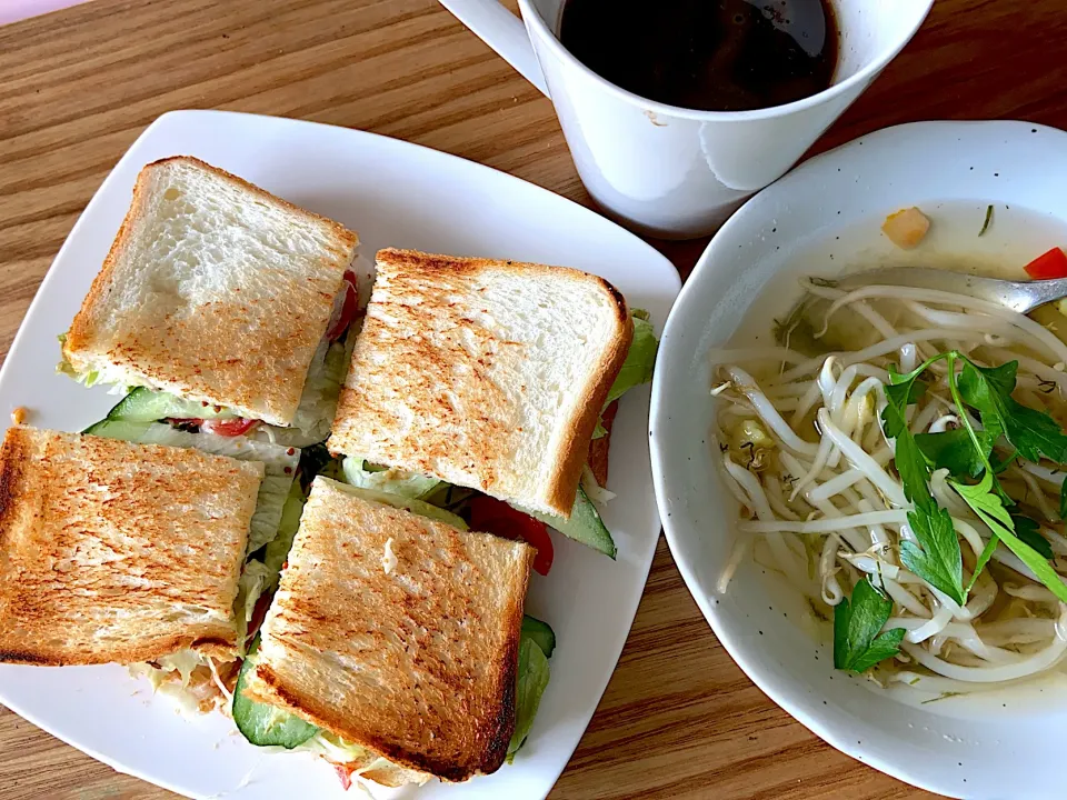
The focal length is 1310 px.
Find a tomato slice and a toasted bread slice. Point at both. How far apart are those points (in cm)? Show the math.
Tomato slice: at (512, 528), depth ≈ 34.2 cm
Toasted bread slice: at (396, 637), depth ≈ 32.0 cm
Offset in the image plane ≈ 3.7 cm
Depth offset = 34.2 - 32.0 = 2.2 cm
Distance = √(offset in the image plane² + depth offset²) = √(3.7² + 2.2²) = 4.3 cm
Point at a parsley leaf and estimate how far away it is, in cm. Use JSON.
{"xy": [917, 490], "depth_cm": 29.3}
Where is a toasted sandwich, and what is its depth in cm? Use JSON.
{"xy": [491, 379], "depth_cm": 32.7}
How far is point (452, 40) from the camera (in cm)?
35.6
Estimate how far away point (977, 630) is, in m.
0.32
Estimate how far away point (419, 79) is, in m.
0.35
